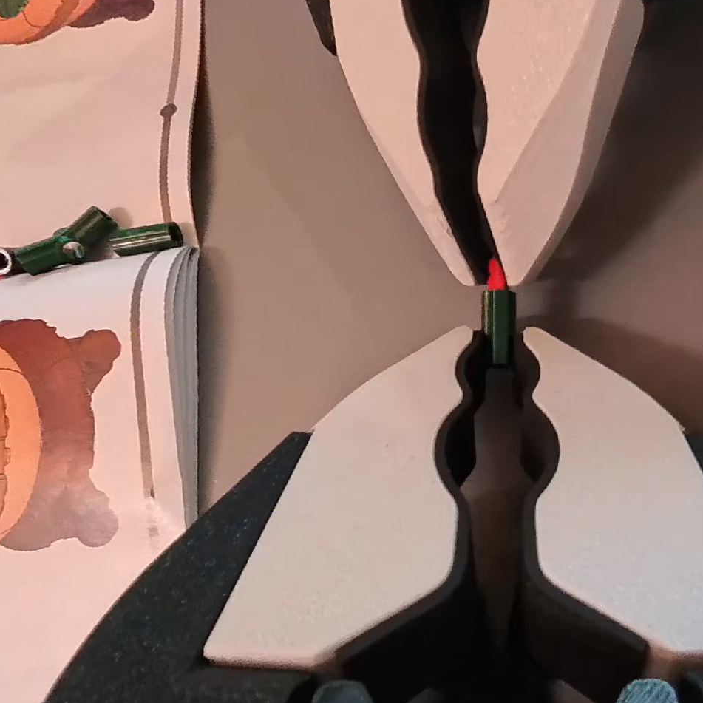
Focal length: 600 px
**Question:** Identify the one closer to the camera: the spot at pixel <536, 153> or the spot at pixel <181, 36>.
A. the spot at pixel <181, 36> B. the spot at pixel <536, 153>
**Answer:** B

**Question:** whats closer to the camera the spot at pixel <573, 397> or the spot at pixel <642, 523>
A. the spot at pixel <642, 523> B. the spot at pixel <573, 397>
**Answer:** A

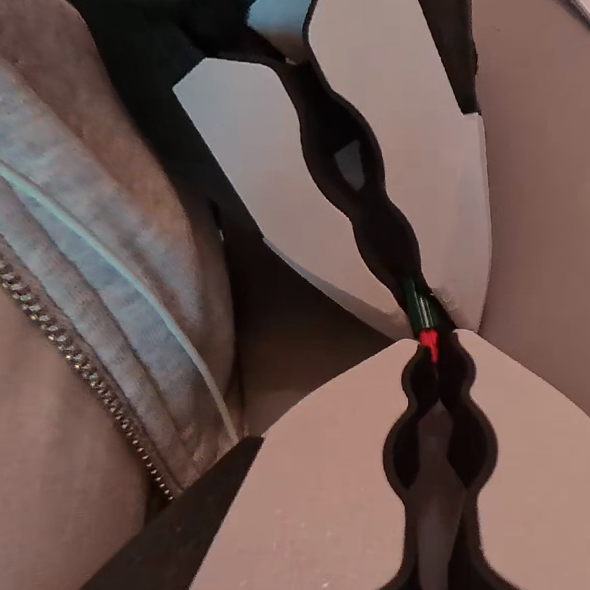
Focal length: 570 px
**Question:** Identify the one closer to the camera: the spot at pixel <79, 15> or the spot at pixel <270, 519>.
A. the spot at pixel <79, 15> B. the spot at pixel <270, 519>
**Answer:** B

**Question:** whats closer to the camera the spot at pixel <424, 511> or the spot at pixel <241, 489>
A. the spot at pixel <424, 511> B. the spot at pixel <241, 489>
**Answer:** B

